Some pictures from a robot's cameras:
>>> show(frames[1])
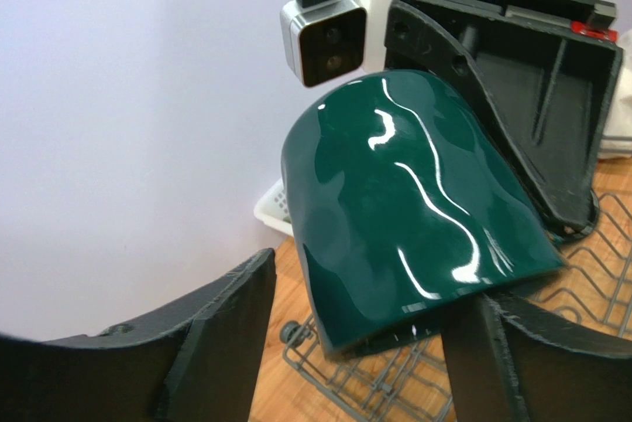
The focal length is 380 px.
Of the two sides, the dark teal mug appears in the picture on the right.
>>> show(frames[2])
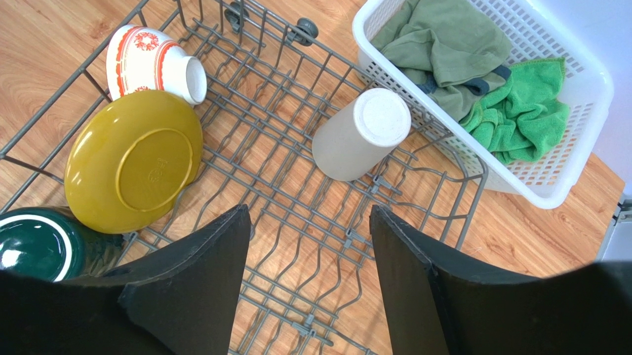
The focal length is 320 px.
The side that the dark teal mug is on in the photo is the left.
